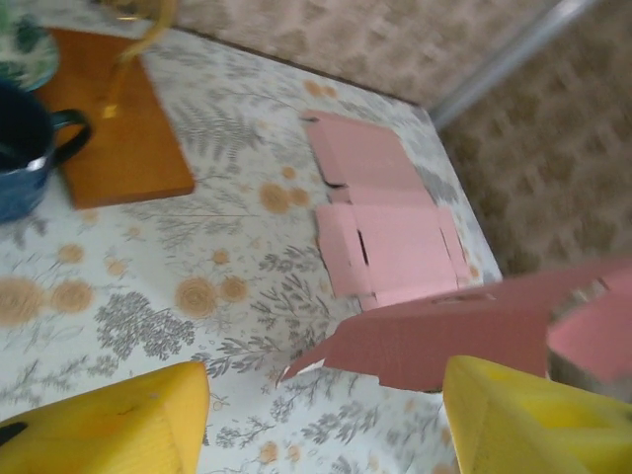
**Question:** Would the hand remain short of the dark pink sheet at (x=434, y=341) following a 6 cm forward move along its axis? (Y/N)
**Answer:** Y

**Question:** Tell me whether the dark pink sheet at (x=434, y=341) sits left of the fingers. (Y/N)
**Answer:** N

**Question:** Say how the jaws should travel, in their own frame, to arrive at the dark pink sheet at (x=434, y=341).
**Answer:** 7.2 cm to the right, 9.7 cm down, 12.5 cm forward

